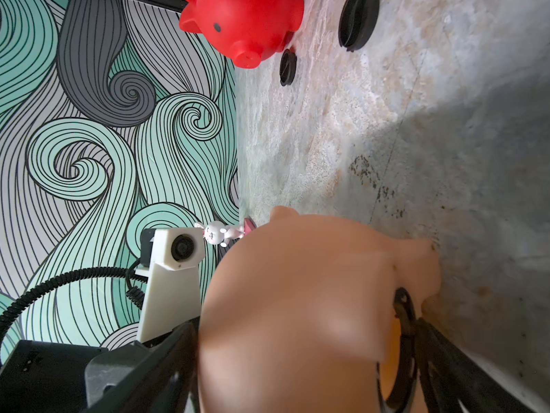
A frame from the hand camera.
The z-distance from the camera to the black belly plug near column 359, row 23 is 150 mm.
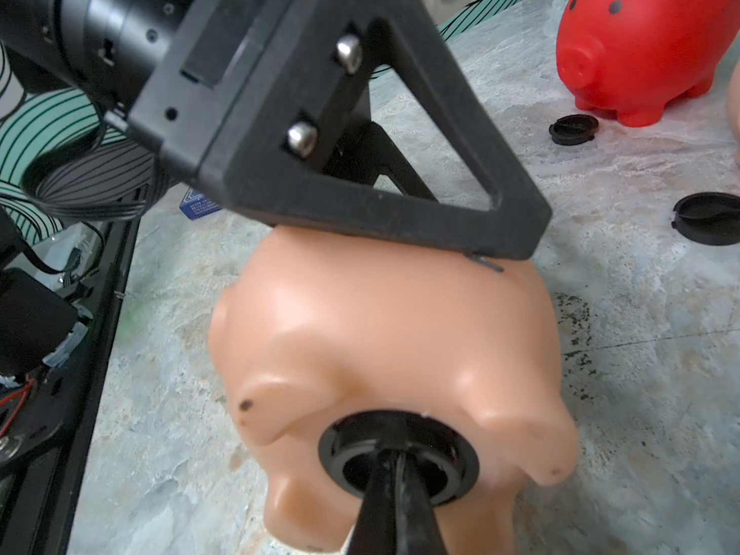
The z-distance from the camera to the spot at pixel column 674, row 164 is 214 mm.
